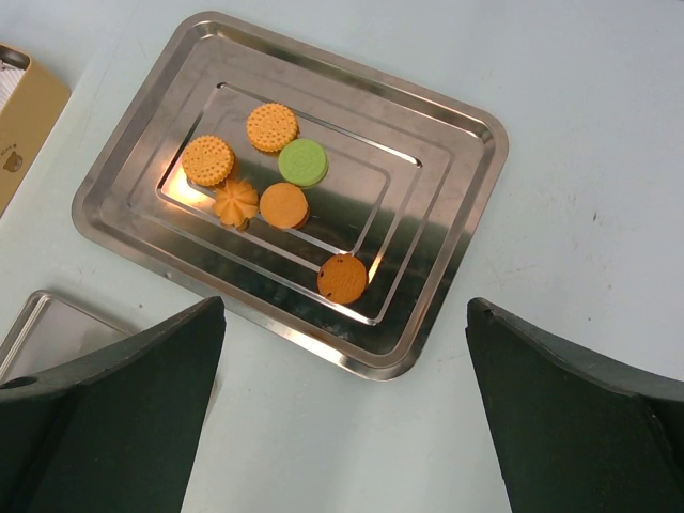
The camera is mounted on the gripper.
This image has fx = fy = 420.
Question: Give me the depth of the large steel tray at pixel (352,73). Answer in cm. Format: JSON
Answer: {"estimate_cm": 40.1}

Question: Is the point at (493,94) out past 63 centimetres from the camera? Format: JSON
Answer: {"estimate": false}

Question: the depth at the point at (278,155) in cm? Format: JSON
Answer: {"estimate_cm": 39.2}

Question: Say whether the point at (90,426) is located less than 5 centimetres from the camera that shot this. Format: JSON
Answer: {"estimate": false}

Question: For this image, determine the depth of the point at (103,40). Answer in cm. Format: JSON
Answer: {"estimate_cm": 43.7}

Question: What's nearer the camera in this picture, the point at (160,73) or the point at (563,417)? Format: JSON
Answer: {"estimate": "point at (563,417)"}

Question: Tell me if the point at (18,151) is nearer to the camera than 20 centimetres. Format: JSON
Answer: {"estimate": false}

Question: Estimate the real-world distance between the point at (278,155) and the large steel tray at pixel (352,73). Answer in cm. Format: JSON
Answer: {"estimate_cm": 10.7}

